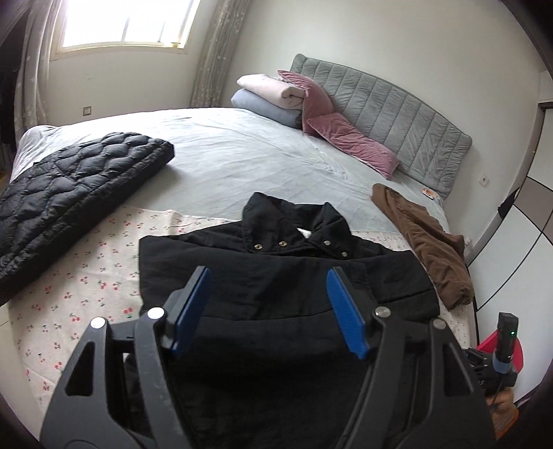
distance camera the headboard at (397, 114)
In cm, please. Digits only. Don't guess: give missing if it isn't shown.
122.9

